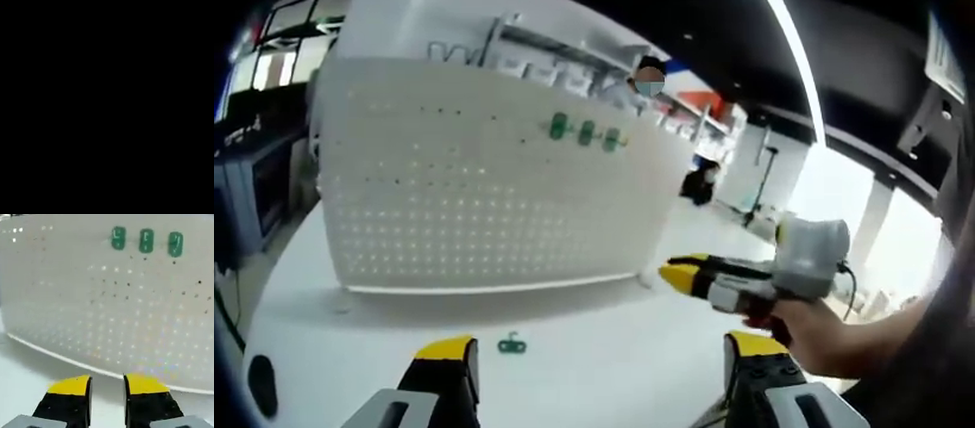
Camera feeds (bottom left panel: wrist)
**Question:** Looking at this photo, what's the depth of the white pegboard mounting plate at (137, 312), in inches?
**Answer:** 13.3 in.

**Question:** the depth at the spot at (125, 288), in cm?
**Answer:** 32.7 cm.

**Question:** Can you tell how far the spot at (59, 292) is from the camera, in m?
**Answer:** 0.383 m.

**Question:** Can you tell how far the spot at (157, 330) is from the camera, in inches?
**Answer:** 13.3 in.

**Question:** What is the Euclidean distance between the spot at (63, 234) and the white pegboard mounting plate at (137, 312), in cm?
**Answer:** 22.3 cm.

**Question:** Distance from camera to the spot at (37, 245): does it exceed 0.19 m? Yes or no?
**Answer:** Yes.

